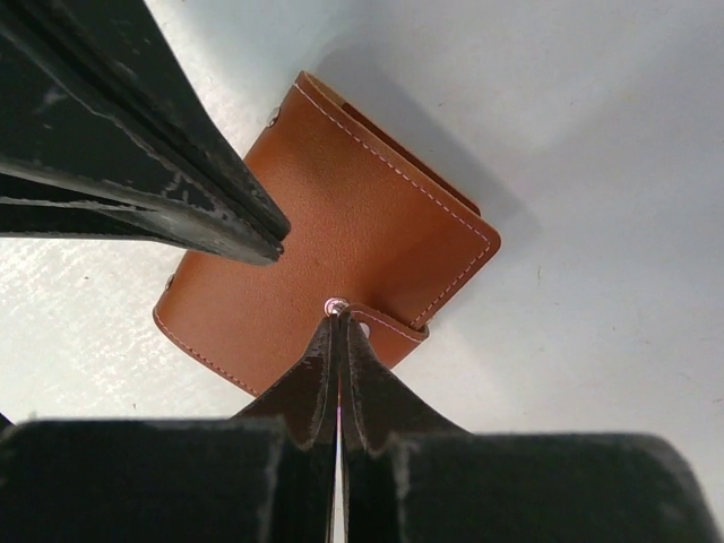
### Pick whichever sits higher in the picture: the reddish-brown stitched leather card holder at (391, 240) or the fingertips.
the reddish-brown stitched leather card holder at (391, 240)

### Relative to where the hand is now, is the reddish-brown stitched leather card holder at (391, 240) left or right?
right

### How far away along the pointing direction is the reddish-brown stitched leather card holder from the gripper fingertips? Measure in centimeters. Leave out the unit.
2.0

